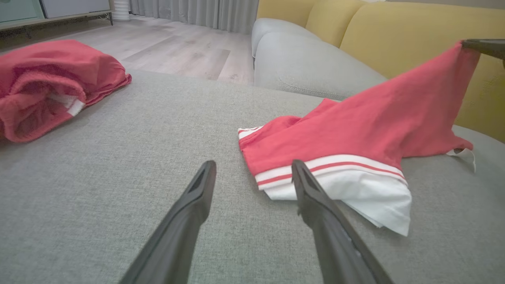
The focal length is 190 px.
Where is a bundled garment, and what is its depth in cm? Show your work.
Position in the image: (351, 139)
Opposite edges: (357, 94), (408, 226)
Size in the image = √((408 − 357)² + (226 − 94)²) = 142 px
Actual size ≈ 14.6 cm
Depth = focal length × actual size ÷ size in the image = 190 × 14.6 ÷ 142 = 19.5 cm
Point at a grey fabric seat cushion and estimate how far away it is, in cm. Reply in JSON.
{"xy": [302, 66], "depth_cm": 67.5}
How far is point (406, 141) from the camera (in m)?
0.242
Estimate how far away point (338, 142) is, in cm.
19.5
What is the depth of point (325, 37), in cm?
166.1
